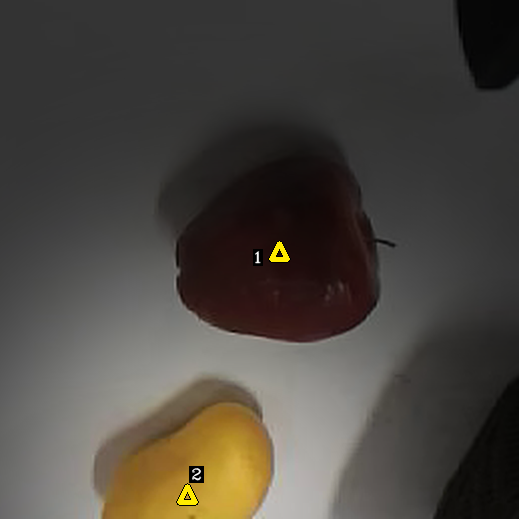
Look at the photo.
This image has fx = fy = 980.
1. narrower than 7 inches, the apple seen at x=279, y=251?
Yes.
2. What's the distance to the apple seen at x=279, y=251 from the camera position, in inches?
15 inches.
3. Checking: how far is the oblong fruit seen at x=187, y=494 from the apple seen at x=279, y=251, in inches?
7 inches.
